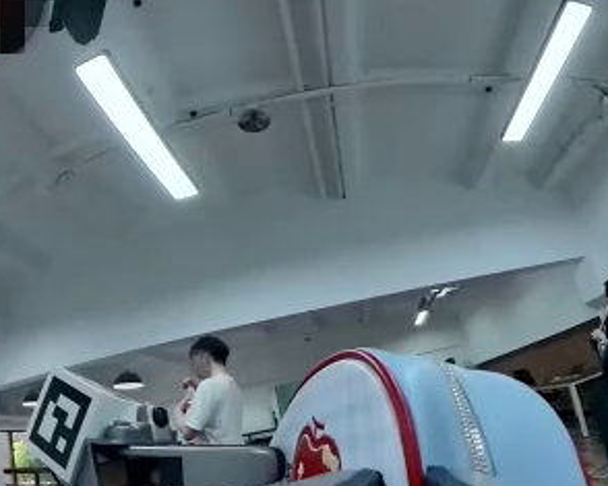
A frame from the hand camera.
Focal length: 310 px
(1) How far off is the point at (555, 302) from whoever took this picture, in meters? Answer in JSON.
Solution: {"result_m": 3.61}
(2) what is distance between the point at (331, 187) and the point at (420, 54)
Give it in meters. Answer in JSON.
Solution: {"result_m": 1.68}
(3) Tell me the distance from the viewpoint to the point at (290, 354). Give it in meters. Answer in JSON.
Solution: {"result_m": 6.37}
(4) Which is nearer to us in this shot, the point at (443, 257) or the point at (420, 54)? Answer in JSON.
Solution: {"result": "point at (420, 54)"}
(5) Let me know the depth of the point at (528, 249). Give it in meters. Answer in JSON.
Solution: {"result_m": 2.97}
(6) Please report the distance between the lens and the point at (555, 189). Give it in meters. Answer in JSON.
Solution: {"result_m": 3.26}
